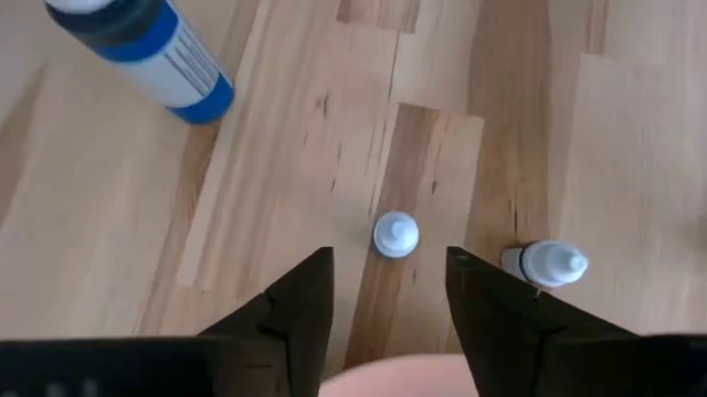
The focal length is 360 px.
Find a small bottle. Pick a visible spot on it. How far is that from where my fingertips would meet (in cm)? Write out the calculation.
Where the fingertips would meet: pixel (394, 260), depth ~ 10.9 cm
Small bottle: pixel (394, 234), depth ~ 12.7 cm
Forward = object depth - fingertip depth = 12.7 - 10.9 = 1.8 cm
Right of the fingertips ~ 0.2 cm
Down from the fingertips ~ -0.6 cm
Total distance = sqrt(forward**2 + right**2 + down**2) = sqrt(1.8**2 + 0.2**2 + (-0.6)**2) = 1.9 cm
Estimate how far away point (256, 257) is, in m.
0.171
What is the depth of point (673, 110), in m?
0.181
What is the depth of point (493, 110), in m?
0.183
